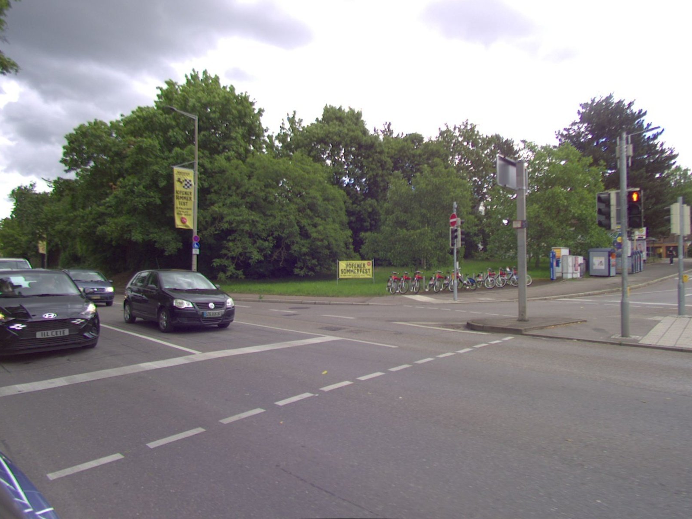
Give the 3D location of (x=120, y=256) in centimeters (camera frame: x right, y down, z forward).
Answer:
(-2200, -33, 4246)

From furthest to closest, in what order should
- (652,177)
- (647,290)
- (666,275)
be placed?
1. (652,177)
2. (666,275)
3. (647,290)

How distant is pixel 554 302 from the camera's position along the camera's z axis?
1676 centimetres

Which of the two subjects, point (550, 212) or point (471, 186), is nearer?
point (471, 186)

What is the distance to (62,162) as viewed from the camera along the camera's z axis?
37.0 meters

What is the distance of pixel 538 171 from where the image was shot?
32.4 metres

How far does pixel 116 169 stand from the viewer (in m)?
33.8

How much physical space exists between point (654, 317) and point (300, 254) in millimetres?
21413

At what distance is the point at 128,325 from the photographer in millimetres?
11065

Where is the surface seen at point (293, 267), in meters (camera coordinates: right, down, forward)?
(-4.25, 0.66, 34.80)

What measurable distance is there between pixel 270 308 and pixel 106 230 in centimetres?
1998

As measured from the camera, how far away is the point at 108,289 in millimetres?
17693

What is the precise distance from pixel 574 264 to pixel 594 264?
2.82 m

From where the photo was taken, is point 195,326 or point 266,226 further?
point 266,226

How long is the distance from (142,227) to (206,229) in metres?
5.26

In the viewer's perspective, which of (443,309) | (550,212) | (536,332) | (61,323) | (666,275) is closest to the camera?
(61,323)

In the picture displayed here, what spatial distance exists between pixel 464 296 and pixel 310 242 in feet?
39.6

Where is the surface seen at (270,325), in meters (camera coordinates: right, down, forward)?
(-1.94, 1.67, 11.21)

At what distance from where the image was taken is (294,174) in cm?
2913

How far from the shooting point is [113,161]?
35326 mm

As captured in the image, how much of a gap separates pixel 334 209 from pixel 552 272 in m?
15.8

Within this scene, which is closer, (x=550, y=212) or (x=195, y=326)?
(x=195, y=326)

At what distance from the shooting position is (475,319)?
499 inches
